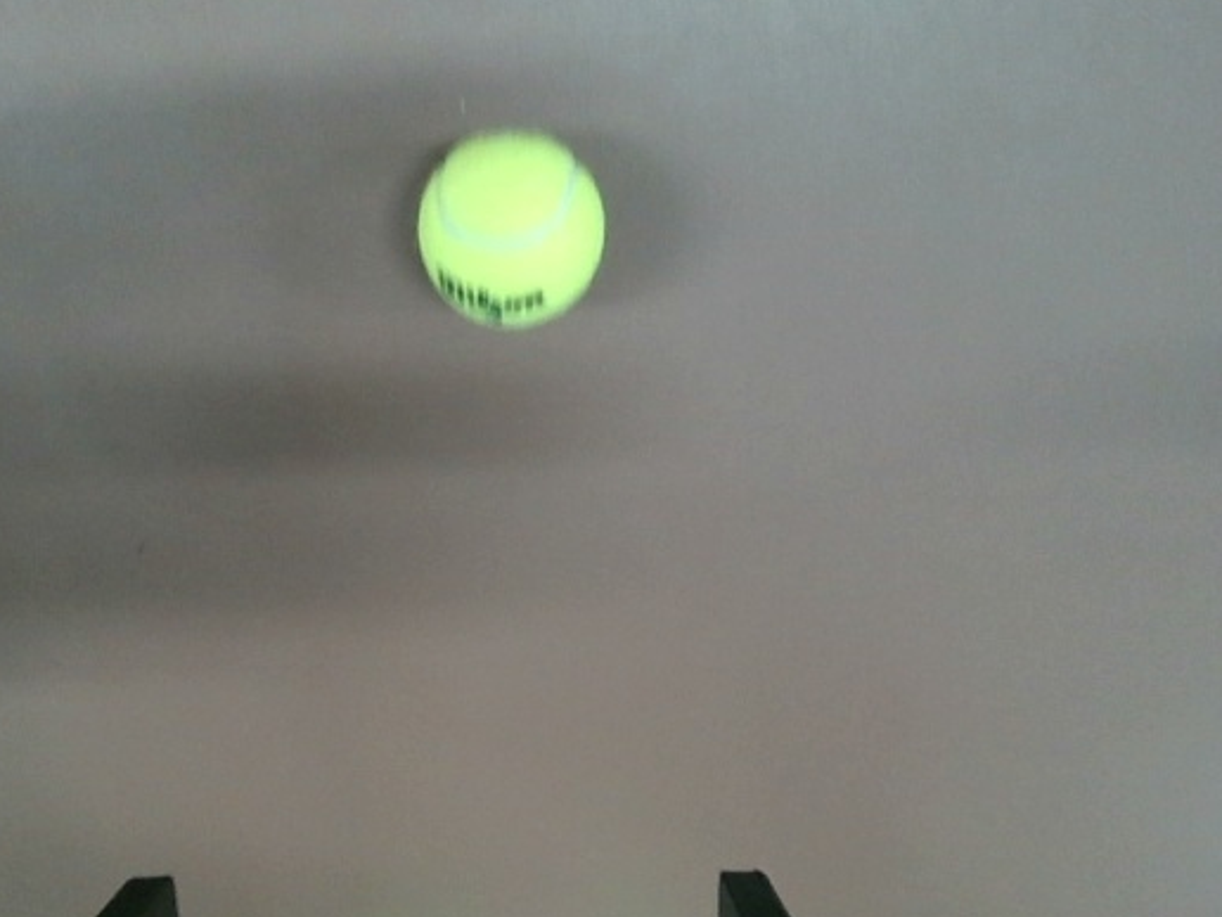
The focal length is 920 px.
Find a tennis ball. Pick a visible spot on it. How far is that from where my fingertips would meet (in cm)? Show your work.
Where the fingertips would meet: pixel (449, 889), depth ≈ 16.4 cm
Tennis ball: pixel (512, 209), depth ≈ 30.8 cm
Forward = object depth − fingertip depth = 30.8 − 16.4 = 14.4 cm
Right of the fingertips ≈ 1.2 cm
Down from the fingertips ≈ -17.6 cm
Straight-line distance = √(forward² + right² + down²) = √(14.4² + 1.2² + (-17.6)²) = 22.8 cm
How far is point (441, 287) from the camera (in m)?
0.34
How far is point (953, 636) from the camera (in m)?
0.45
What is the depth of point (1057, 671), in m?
0.46
